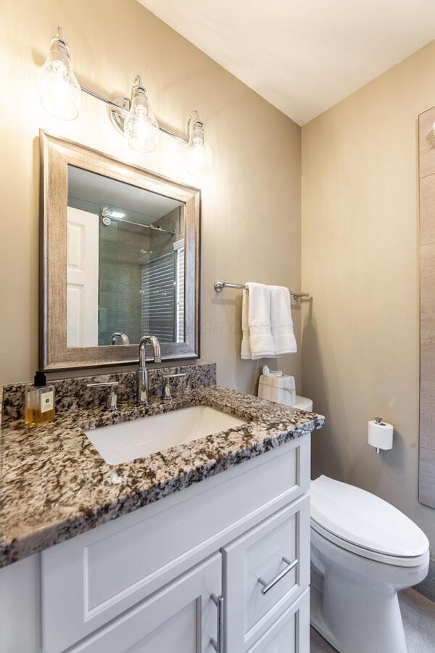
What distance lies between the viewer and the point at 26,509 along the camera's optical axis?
0.44 metres

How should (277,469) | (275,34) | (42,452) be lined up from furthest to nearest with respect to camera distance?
(275,34), (277,469), (42,452)

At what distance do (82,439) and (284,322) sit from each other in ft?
3.54

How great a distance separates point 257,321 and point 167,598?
1031mm

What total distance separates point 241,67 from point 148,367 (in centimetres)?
148

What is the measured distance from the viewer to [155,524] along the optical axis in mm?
542

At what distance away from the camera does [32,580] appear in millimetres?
425

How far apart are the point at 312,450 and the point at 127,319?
1.39 metres

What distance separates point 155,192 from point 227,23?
0.78m

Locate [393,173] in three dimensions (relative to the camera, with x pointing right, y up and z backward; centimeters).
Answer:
(86, 75, -143)

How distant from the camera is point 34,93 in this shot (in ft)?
2.93

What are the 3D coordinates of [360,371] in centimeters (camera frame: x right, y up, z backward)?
(76, -24, -155)

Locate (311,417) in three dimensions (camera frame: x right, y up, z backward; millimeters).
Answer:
(275, -267, -855)

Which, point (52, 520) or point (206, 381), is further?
point (206, 381)

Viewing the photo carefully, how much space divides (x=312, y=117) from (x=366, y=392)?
1631 millimetres

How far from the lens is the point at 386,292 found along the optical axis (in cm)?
146

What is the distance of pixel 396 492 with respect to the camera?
141 cm

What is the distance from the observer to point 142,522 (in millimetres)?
523

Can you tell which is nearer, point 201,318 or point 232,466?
point 232,466

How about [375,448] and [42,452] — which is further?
[375,448]

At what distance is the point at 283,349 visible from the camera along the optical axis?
1466mm

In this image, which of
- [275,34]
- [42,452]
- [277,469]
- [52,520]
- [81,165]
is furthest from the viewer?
[275,34]

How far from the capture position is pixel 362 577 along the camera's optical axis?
1004 mm
